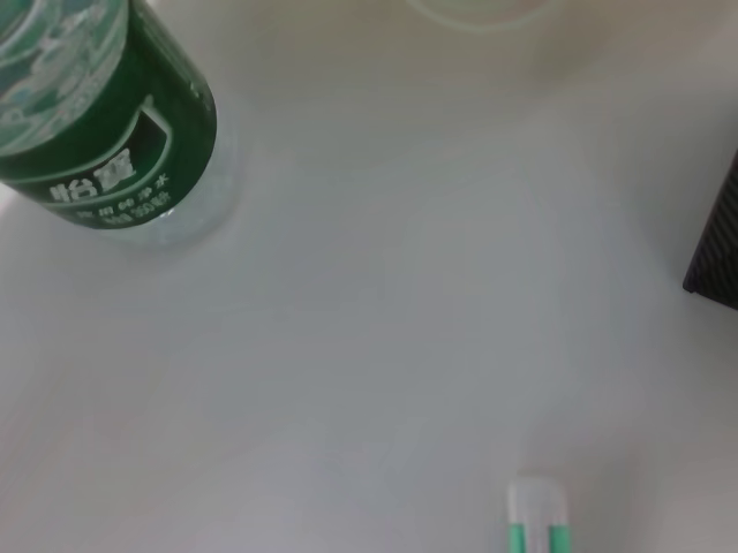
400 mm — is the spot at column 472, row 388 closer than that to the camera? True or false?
true

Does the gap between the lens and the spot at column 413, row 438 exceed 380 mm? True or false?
false

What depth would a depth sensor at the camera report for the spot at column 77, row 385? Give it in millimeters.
226 mm

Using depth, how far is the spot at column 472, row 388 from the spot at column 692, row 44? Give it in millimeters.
129 mm

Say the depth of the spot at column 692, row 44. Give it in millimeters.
222 mm

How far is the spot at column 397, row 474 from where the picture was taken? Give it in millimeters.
204 mm

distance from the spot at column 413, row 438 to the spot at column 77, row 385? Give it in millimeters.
109 mm

